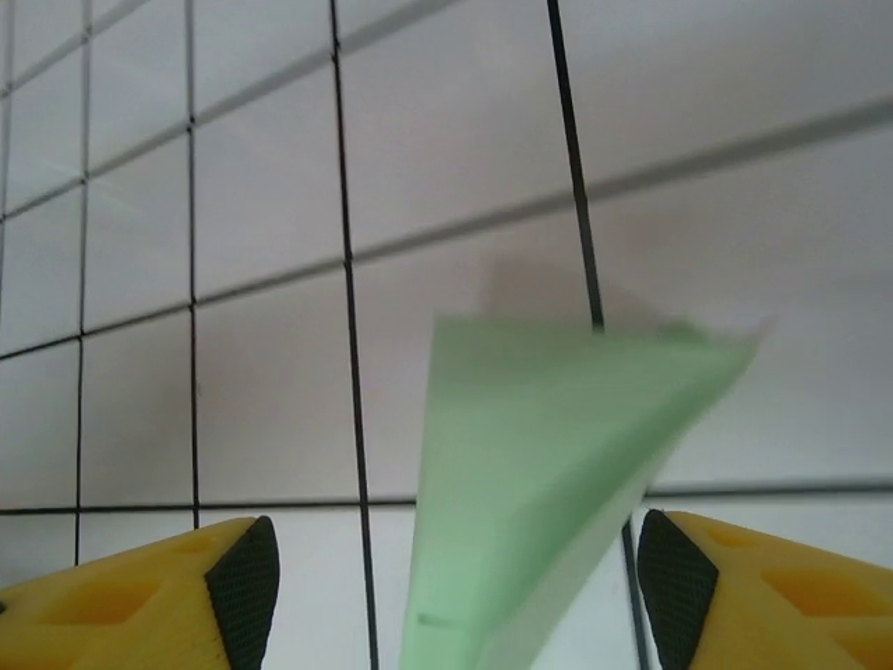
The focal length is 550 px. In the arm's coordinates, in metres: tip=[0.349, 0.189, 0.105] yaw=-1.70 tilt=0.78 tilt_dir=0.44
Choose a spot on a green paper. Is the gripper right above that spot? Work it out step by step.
Green paper: pixel (553, 422)
Where the gripper would land: (599, 490)
Offset right in the picture ≈ -0.014 m
Offset up in the picture ≈ 0.021 m
Picture right, in the arm's axes = (cos(yaw), sin(yaw)) = (cos(-1.70), sin(-1.70)) = (-0.129, -0.992)
Picture up, in the arm's axes = (-sin(yaw), cos(yaw)) = (0.992, -0.129)
Move = offset right · picture right + offset up · picture up = -0.014 · (-0.129, -0.992) + 0.021 · (0.992, -0.129) = (0.023, 0.011) m
New position = tip + move = (0.349, 0.189) + (0.023, 0.011) = (0.372, 0.200) m
Distance to move = √(0.023² + 0.011²) = 0.025 m
Lined up (within 0.02 m)? 0.025 ≥ 0.02, so no
